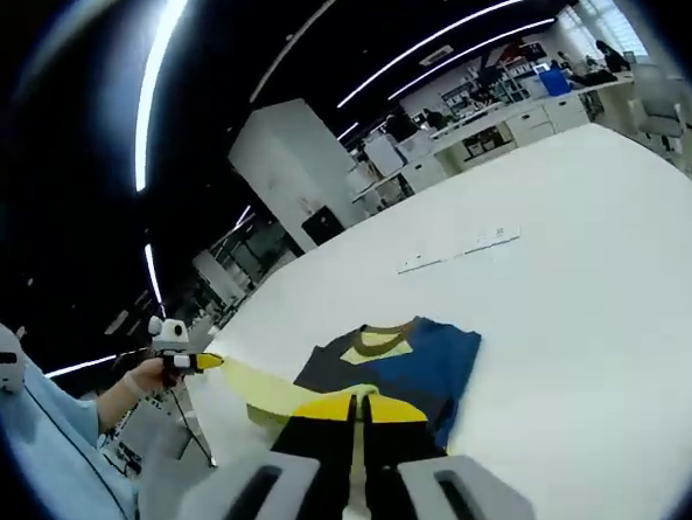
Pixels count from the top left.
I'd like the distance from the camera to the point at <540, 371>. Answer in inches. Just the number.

6.8

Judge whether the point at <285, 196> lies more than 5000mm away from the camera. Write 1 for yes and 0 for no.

0

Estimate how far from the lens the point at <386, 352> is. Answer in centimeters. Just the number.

35.4

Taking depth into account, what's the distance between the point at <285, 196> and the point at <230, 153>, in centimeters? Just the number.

120.7

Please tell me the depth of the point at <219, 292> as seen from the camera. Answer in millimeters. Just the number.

5359

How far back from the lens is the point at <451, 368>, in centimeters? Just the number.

24.3

